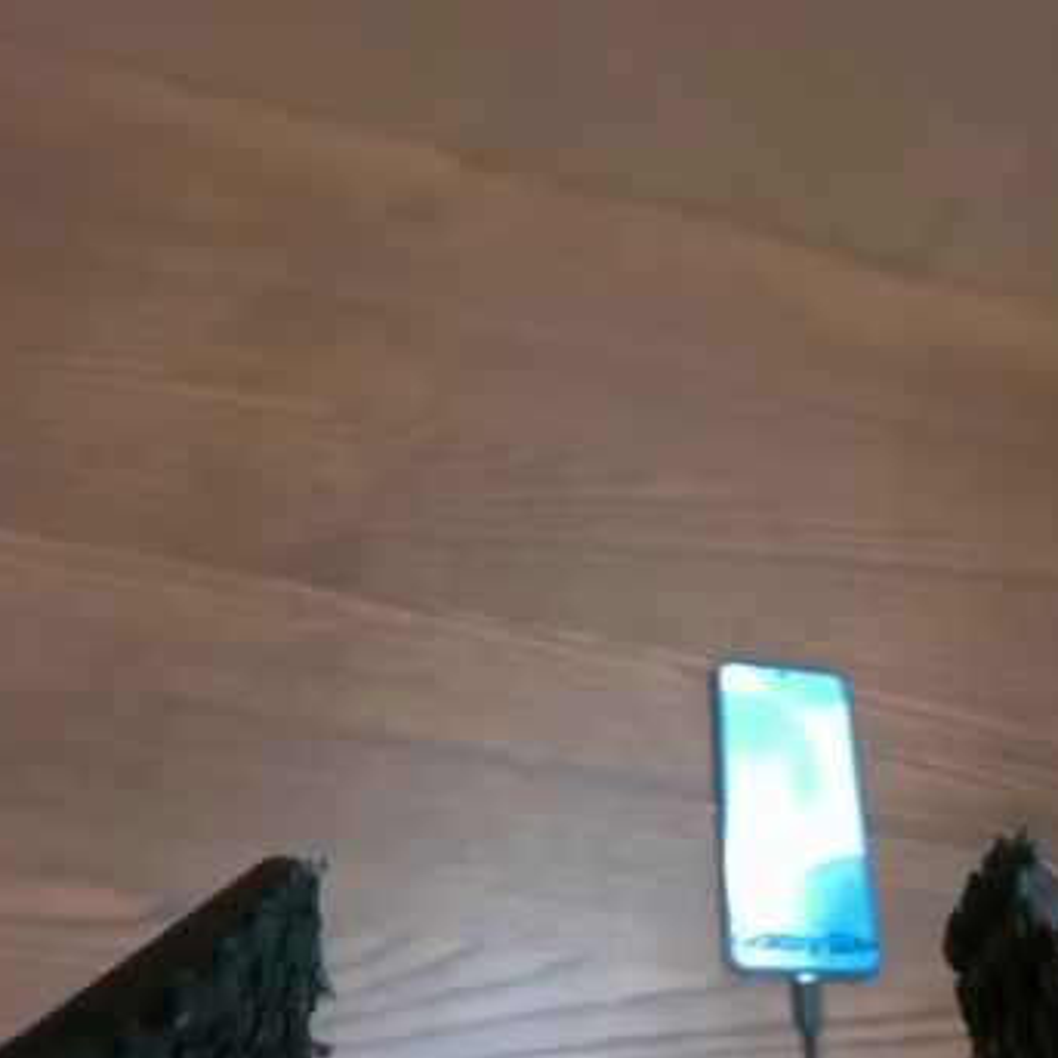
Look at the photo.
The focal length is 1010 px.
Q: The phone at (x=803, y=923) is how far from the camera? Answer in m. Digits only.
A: 0.48
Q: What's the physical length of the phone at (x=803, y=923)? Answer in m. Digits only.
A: 0.16
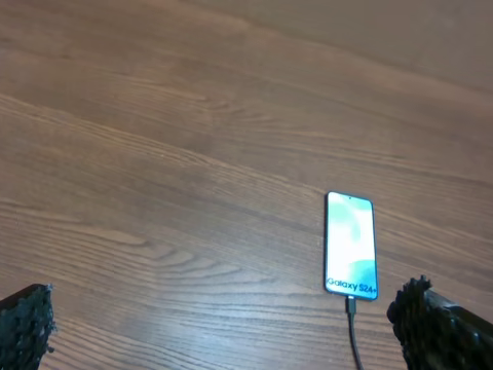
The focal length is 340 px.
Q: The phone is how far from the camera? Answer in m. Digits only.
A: 0.48
